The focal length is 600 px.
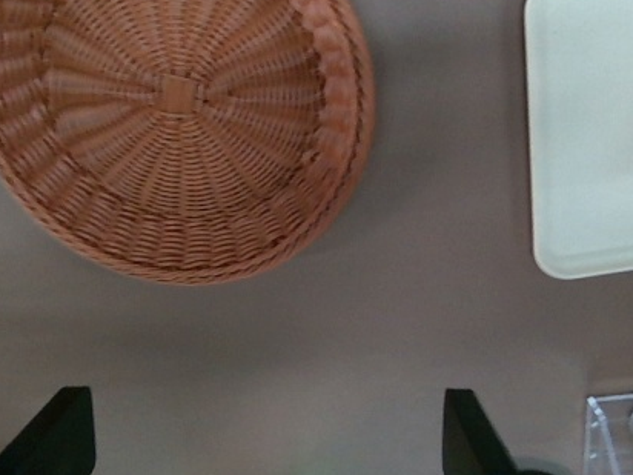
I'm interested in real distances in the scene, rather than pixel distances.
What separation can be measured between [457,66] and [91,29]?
0.921ft

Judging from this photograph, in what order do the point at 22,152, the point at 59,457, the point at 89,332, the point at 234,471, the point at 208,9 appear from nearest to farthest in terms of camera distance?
1. the point at 59,457
2. the point at 208,9
3. the point at 22,152
4. the point at 89,332
5. the point at 234,471

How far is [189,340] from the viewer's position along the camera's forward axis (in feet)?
1.907

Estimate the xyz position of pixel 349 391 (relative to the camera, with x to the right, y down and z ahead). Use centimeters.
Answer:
(3.3, 15.3, 60.5)

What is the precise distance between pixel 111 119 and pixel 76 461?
37.5 centimetres

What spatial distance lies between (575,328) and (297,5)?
38.9 centimetres

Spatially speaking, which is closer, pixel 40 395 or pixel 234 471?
pixel 40 395

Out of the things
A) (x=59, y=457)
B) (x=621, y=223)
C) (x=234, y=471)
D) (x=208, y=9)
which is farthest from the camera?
(x=234, y=471)

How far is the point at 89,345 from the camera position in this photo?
23.09 inches

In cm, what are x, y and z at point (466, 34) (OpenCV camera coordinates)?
(11.5, -15.5, 44.7)

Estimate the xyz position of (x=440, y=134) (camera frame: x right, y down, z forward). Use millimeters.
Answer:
(101, -84, 483)

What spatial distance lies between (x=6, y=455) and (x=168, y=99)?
377 mm

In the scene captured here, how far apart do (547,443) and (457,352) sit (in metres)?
0.156

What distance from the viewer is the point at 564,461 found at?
64.1 cm

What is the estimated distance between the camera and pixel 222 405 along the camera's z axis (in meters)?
0.616

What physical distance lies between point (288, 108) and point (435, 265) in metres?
0.196

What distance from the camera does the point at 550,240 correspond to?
20.55 inches

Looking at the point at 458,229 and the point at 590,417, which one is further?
the point at 590,417

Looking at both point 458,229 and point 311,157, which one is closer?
point 311,157

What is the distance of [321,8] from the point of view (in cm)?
39.0

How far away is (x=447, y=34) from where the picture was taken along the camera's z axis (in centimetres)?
44.7

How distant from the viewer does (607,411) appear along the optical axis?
60.3cm

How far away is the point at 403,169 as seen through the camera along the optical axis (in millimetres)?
497
